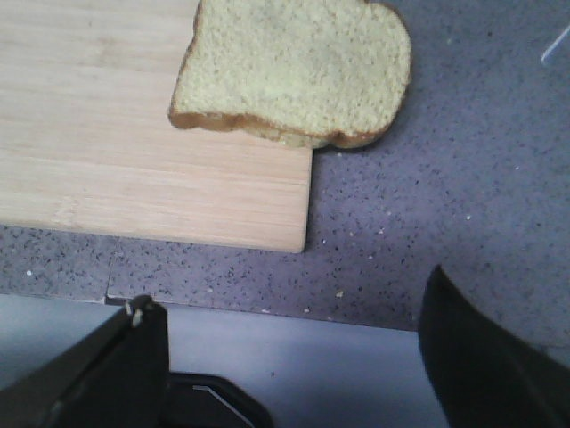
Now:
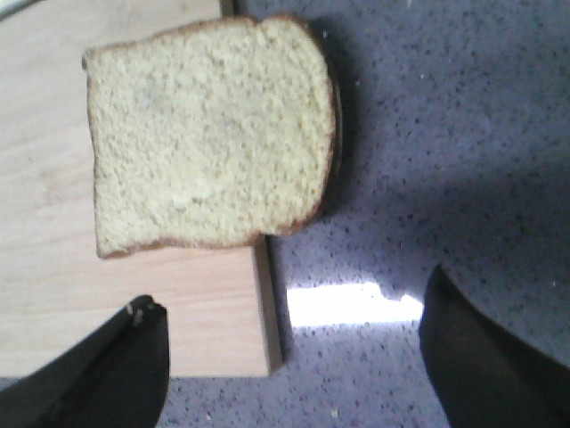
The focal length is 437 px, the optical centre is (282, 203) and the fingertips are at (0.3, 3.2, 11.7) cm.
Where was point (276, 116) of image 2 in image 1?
[369, 61]
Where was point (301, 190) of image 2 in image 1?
[377, 113]
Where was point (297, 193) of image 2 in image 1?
[375, 114]
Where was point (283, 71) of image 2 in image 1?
[380, 37]
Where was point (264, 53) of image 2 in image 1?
[369, 21]
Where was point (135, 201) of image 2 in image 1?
[227, 80]
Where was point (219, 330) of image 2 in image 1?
[263, 206]
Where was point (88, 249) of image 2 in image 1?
[134, 113]
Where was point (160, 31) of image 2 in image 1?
out of view
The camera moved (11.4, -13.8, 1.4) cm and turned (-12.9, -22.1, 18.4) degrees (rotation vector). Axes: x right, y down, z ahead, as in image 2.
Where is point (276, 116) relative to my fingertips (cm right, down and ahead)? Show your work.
Same point in image 1: (369, 61)
Lens distortion: small
Corrected for the turn = (369, 61) rotated by (12.9, 22.1, -18.4) degrees = (504, -152)
Parallax in y = -152 - 116 = -268 px
Pixels from centre = -152 - 203 = -355 px
Depth = (focal length * move down - pixels from centre * move ahead) / parallax = (437 * (-13.8) - (-355) * 1.4) / (-268) = (-6030.6 - (-497)) / (-268) = -5533.6 / (-268) = 20.6 cm
Right of the camera = (x - centre x) * depth / focal length = (276 - 282) * 20.6 / 437 = -0.3 cm
Down from the camera = (y - centre y) * depth / focal length = (116 - 203) * 20.6 / 437 = -4.1 cm
From the fingertips = (right, down, depth) - fingertips = (-0.3, -4.1, 20.6) - (0.3, 3.2, 11.7) = (-0.6, -7.3, 8.9) cm
Between the fingers? no
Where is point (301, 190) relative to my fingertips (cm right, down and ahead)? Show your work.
Same point in image 1: (377, 113)
Lens distortion: small
Corrected for the turn = (377, 113) rotated by (12.9, 22.1, -18.4) degrees = (533, -88)
Parallax in y = -88 - 190 = -278 px
Pixels from centre = -88 - 203 = -291 px
Depth = (focal length * move down - pixels from centre * move ahead) / parallax = (437 * (-13.8) - (-291) * 1.4) / (-278) = (-6030.6 - (-407.4)) / (-278) = -5623.2 / (-278) = 20.2 cm
Right of the camera = (x - centre x) * depth / focal length = (301 - 282) * 20.2 / 437 = 0.9 cm
Down from the camera = (y - centre y) * depth / focal length = (190 - 203) * 20.2 / 437 = -0.6 cm
From the fingertips = (right, down, depth) - fingertips = (0.9, -0.6, 20.2) - (0.3, 3.2, 11.7) = (0.6, -3.8, 8.5) cm
Between the fingers? no
